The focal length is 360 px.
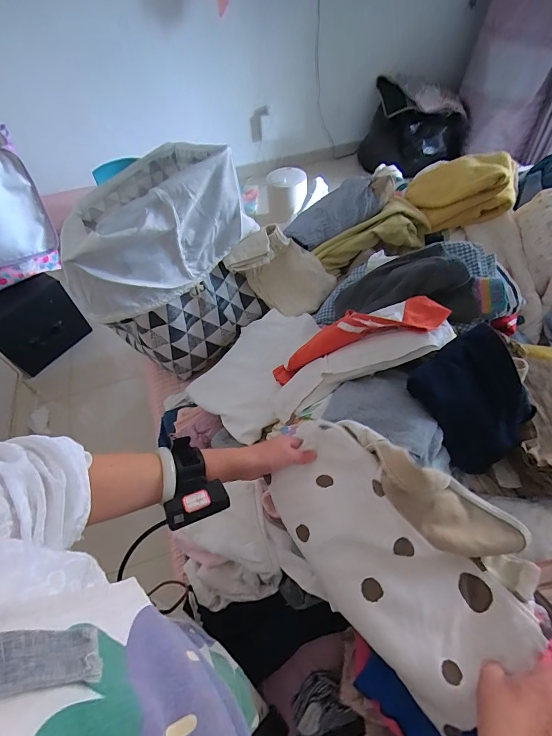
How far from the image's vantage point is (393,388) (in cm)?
59.0

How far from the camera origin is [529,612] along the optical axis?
421 mm

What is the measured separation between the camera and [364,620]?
43.9 centimetres

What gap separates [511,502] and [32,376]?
1819 mm

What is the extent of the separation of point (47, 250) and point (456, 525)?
5.625 feet

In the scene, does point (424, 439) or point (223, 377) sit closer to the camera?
point (424, 439)

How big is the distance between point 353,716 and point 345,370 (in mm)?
526

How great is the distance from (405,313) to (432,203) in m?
0.538

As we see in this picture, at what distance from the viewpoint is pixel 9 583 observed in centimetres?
18.5

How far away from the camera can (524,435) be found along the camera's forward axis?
615 mm

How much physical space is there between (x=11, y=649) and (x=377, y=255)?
2.730 ft

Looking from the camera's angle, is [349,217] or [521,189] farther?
[521,189]

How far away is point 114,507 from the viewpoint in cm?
39.6

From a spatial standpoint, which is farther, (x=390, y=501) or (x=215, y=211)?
(x=215, y=211)

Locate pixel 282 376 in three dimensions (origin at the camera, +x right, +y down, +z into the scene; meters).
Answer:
(0.013, 0.016, 0.723)

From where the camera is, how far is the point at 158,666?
0.768 ft

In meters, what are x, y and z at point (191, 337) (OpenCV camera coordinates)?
(-0.213, -0.077, 0.912)

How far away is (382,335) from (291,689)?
1.875 ft

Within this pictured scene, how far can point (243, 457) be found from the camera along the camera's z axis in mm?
483

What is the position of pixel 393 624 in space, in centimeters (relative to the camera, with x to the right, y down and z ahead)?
(13.9, 30.3, 43.0)

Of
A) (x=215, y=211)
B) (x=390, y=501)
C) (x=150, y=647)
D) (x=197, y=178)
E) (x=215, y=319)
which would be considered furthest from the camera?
(x=215, y=319)

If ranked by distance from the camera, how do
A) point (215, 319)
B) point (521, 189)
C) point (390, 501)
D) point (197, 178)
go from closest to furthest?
point (390, 501), point (197, 178), point (215, 319), point (521, 189)

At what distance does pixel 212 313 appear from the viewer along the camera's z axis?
3.011 feet
